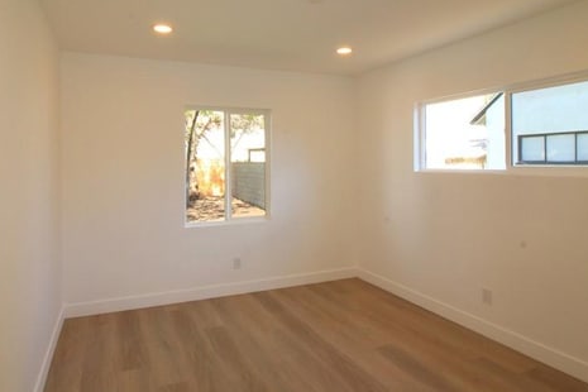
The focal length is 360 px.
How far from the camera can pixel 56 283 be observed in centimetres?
293

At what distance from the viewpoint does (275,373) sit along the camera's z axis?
2.57 meters

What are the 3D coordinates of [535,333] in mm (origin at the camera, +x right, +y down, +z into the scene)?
(1758, 993, 2922)

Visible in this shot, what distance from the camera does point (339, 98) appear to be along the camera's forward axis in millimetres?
4482

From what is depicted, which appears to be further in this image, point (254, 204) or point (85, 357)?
point (254, 204)

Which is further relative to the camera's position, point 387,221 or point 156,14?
point 387,221

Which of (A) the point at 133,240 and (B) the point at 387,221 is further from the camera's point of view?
(B) the point at 387,221

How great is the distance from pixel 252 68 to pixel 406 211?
7.56 ft

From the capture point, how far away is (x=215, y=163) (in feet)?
13.1

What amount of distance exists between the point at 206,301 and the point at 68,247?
1.45 meters

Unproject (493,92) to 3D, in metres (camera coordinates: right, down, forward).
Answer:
(1.67, -0.88, 3.14)

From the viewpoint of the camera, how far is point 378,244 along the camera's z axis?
4.39 m

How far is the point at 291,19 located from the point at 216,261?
2566 millimetres

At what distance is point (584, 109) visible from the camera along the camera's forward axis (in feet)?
8.64

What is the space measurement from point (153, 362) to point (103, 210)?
1.52 metres

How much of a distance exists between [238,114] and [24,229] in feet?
8.60

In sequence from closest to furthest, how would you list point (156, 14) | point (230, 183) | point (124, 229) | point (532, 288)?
point (156, 14) → point (532, 288) → point (124, 229) → point (230, 183)

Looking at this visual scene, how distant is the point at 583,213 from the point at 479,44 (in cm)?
151

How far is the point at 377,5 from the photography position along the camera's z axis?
240cm

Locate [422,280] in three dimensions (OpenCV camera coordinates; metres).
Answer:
(1.27, 0.83, 3.83)

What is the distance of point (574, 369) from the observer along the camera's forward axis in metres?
2.72

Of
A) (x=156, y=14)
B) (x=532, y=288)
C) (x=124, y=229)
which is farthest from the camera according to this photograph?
(x=124, y=229)

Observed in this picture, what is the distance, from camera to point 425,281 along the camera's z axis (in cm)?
380
